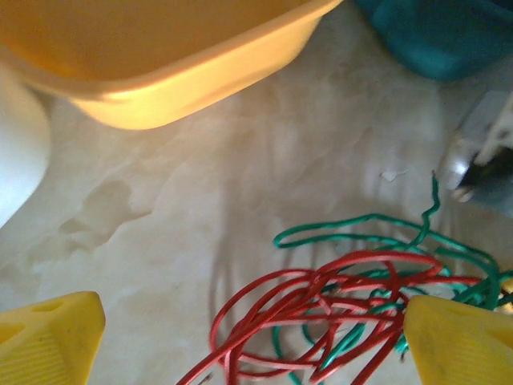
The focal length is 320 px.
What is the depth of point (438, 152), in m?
0.189
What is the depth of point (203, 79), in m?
0.128
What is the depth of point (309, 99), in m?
0.186
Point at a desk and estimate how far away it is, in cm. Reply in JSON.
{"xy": [161, 241], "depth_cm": 16.3}
